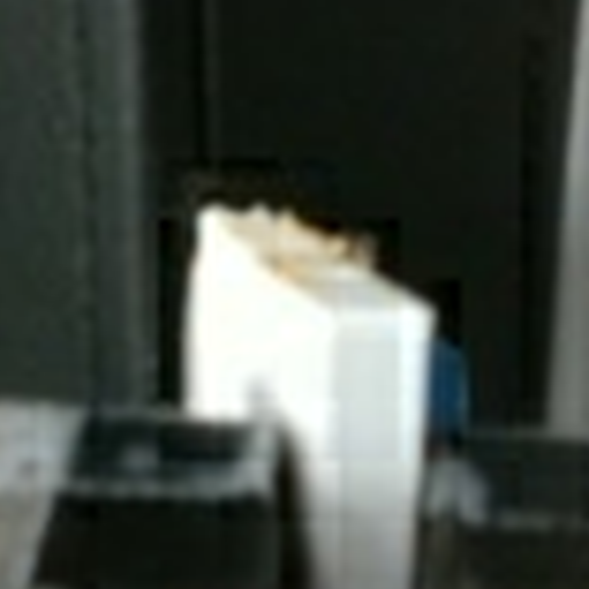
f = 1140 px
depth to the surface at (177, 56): 0.076 m
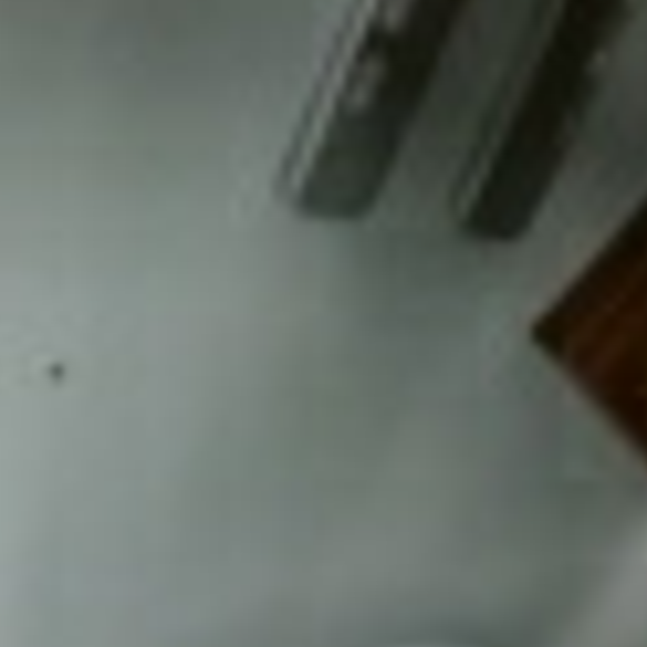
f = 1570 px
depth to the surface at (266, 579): 0.365 m
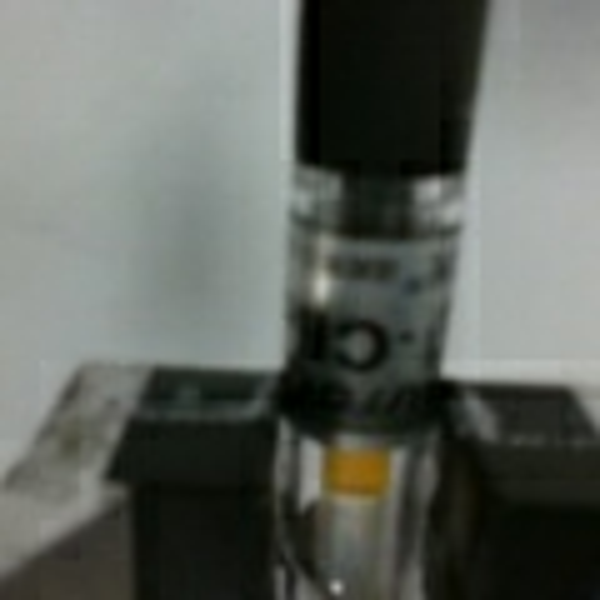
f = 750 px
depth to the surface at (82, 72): 0.126 m
